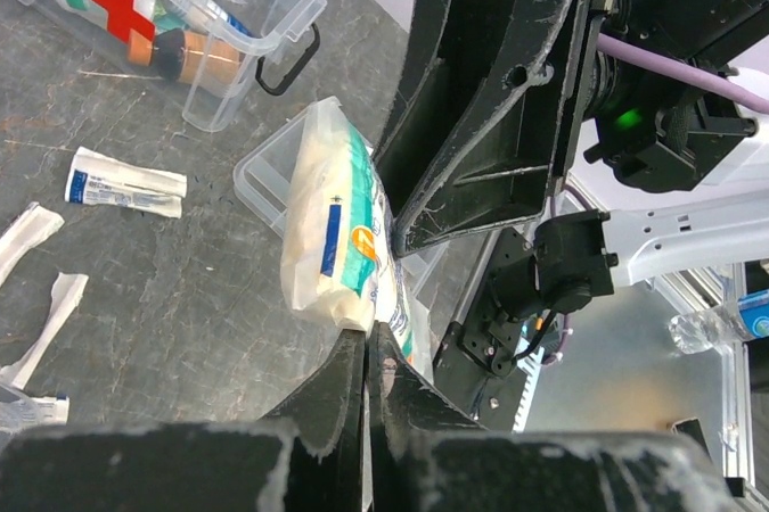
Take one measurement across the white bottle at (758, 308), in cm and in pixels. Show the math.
Actual span: about 6.3 cm
Endpoints: (755, 292), (765, 336)
Span in the image = sqrt((765 - 755)^2 + (336 - 292)^2) = 45 px
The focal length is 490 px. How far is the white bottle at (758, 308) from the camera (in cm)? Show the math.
Distance from the camera = focal length * actual span / span in the image = 490 * 6.3 / 45 = 68.6 cm
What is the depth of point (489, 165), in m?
0.208
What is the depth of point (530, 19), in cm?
18.3
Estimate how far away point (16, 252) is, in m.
0.329
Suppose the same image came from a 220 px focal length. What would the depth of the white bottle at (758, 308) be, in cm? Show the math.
Distance from the camera = focal length * actual span / span in the image = 220 * 6.3 / 45 = 30.8 cm
